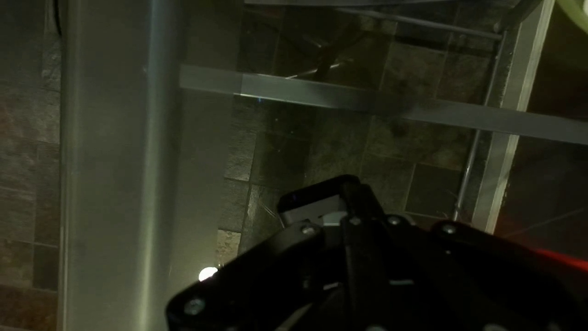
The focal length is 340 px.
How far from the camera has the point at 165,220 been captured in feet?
0.780

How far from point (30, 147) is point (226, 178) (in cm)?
104.8

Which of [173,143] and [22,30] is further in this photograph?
[22,30]

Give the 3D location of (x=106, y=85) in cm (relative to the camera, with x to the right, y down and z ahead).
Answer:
(-11.7, -5.0, 20.7)

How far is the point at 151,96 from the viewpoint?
21.4 centimetres

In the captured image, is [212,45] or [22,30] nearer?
[212,45]

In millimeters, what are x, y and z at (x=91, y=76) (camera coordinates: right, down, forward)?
(-124, -55, 204)

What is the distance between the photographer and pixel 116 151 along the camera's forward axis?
0.218 meters

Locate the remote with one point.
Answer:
(314,194)

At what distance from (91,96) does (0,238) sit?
3.885 ft

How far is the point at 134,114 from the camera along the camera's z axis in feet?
0.705

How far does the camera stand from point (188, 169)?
0.756ft

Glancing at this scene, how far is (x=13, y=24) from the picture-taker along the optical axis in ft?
2.987

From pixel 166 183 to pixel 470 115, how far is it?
20.2cm

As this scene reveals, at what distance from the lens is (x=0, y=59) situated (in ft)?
3.050

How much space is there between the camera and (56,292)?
109.0cm

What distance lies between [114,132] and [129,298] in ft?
0.394

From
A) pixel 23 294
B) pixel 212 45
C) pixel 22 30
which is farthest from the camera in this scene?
pixel 23 294
